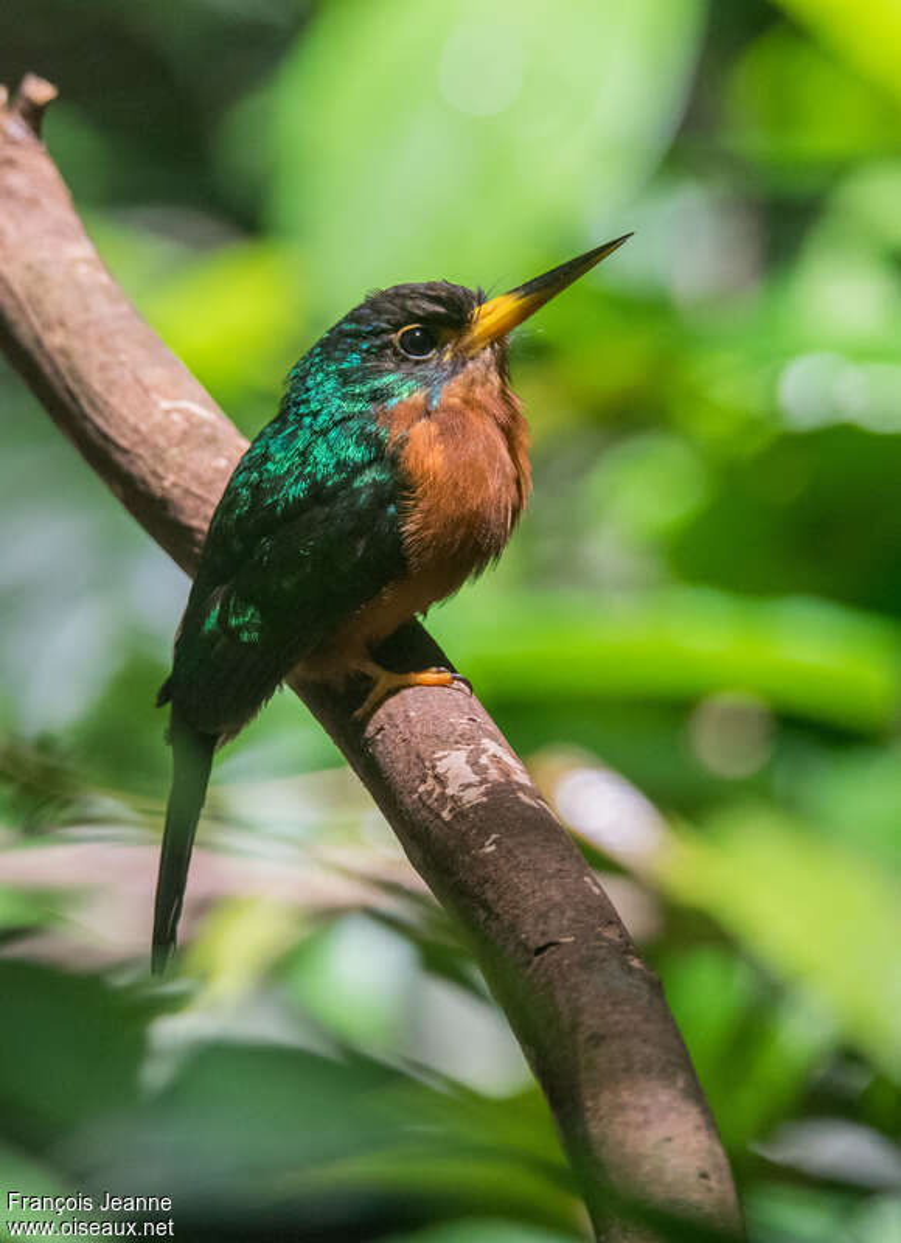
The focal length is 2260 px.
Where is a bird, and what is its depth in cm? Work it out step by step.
Pixel: (351, 519)
Edges: (153, 967), (619, 240)
Size in pixels = sqrt((619 - 153)^2 + (967 - 240)^2) = 864 px
Real size: about 16.8 cm
Distance from the camera = focal length * real size / size in pixels = 2260 * 16.8 / 864 = 43.9 cm
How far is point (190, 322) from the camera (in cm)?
60.7
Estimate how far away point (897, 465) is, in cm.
57.4
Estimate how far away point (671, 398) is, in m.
0.616
